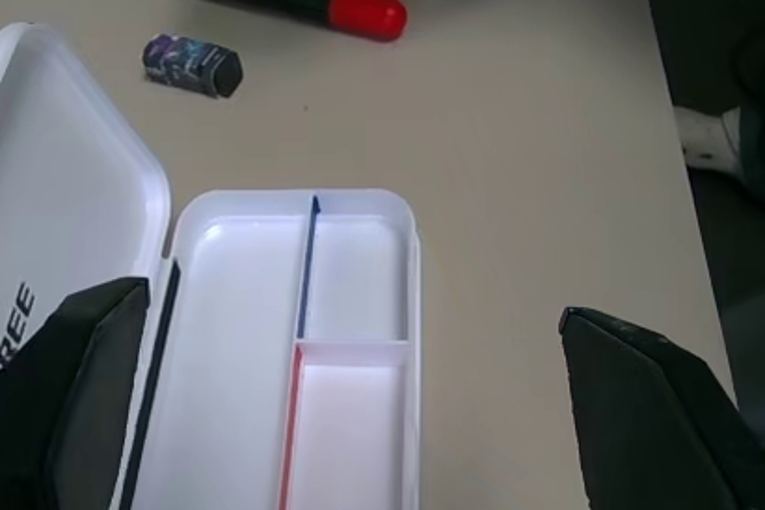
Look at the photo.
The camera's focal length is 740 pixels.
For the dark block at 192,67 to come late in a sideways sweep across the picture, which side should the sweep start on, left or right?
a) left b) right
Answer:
b
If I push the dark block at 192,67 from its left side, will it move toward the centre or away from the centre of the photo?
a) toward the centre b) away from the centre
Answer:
a
